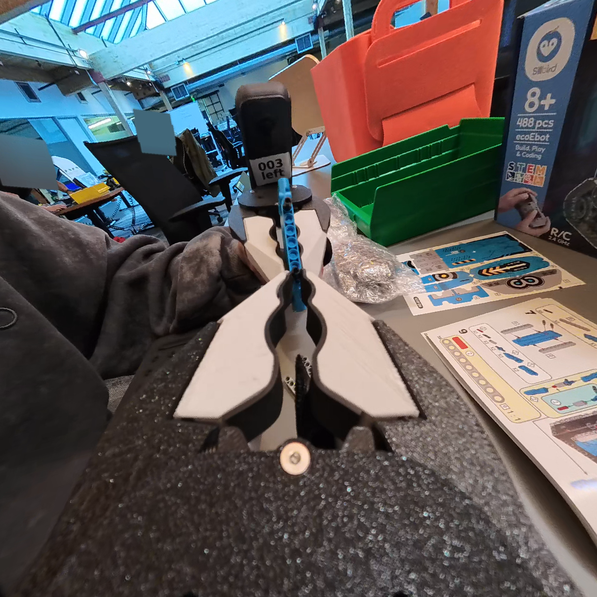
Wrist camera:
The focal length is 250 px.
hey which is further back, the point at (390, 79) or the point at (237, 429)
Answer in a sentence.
The point at (390, 79) is further away.
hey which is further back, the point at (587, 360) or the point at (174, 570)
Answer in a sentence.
The point at (587, 360) is further away.
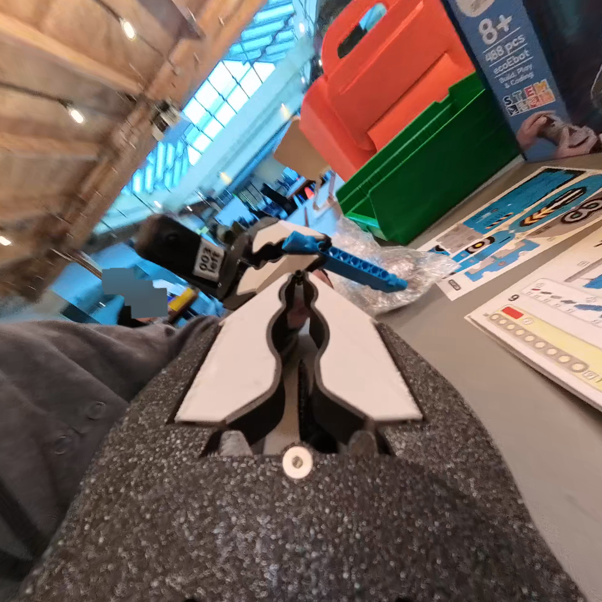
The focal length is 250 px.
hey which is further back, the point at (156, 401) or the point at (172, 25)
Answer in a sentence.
The point at (172, 25) is further away.
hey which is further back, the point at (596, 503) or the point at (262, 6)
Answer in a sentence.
The point at (262, 6) is further away.
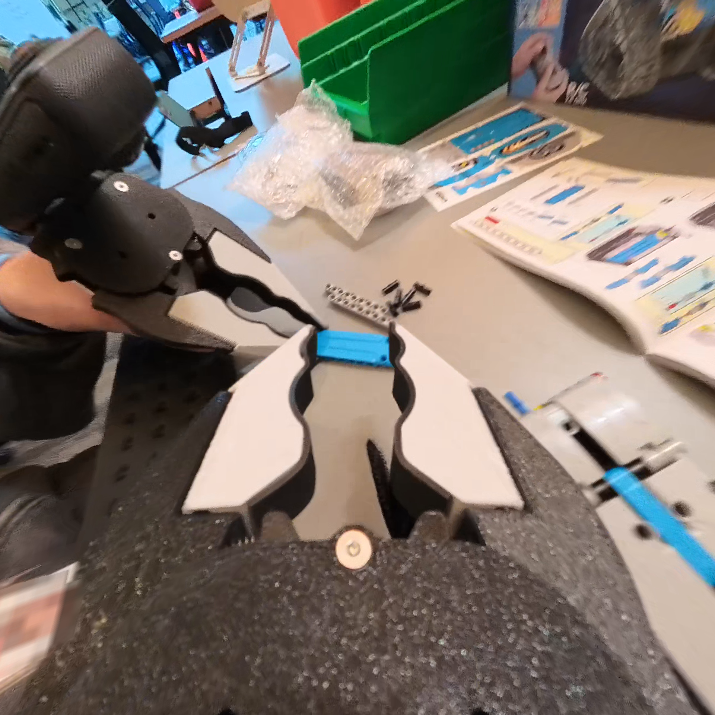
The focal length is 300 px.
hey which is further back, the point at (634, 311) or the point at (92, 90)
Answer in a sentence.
The point at (634, 311) is further away.
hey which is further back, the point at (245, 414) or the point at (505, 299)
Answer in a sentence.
The point at (505, 299) is further away.
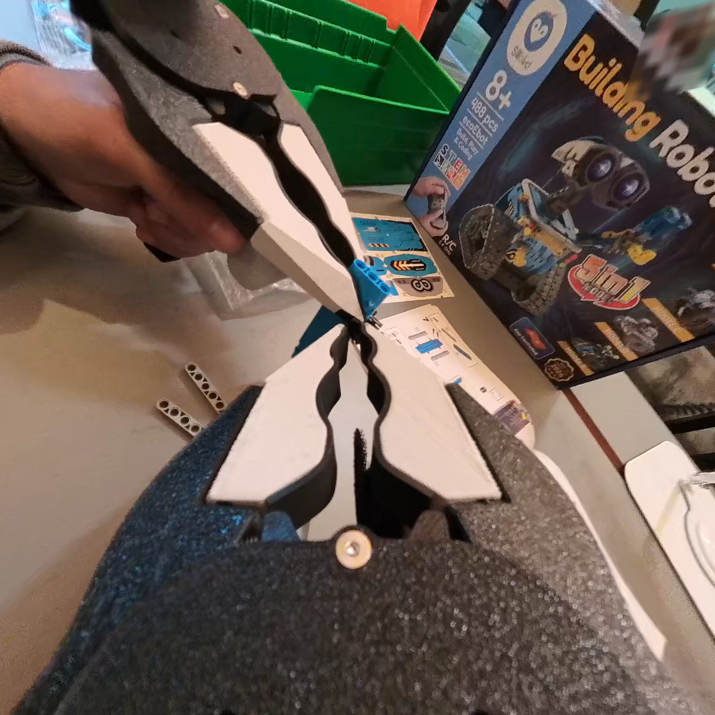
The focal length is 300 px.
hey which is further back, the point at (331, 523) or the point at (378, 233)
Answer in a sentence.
The point at (378, 233) is further away.
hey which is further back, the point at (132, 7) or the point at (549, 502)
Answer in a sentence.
The point at (132, 7) is further away.
